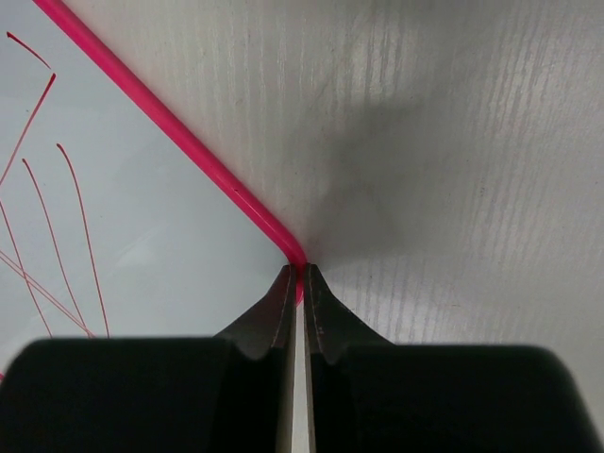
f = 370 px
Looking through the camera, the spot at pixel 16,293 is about 0.224 meters away.
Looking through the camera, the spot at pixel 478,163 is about 0.115 meters away.
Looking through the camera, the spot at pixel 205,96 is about 0.132 meters away.
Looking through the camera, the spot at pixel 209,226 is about 0.156 meters away.
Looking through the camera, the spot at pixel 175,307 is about 0.184 meters away.
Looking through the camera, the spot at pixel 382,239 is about 0.135 meters away.
